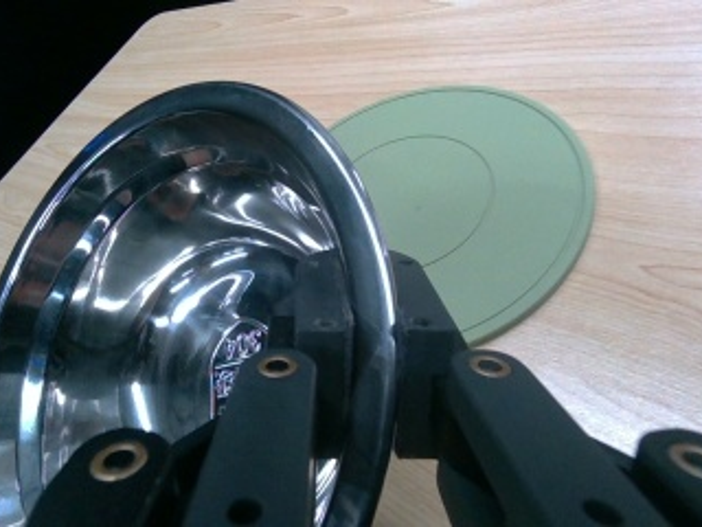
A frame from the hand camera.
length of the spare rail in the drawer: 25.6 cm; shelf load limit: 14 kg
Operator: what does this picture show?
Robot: a black gripper holds a shiny metal bowl by its rim above a light wooden table with a round green mat on it.
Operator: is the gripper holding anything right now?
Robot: yes, it's gripping the rim of a shiny metal bowl.
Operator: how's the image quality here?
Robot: a bit soft and grainy
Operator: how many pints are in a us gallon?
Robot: there are 8 pints in a us gallon.
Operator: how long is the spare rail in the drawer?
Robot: the spare rail is 25.6 cm long.
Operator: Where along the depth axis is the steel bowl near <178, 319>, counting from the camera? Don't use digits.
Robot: one hundred seventy-two millimetres
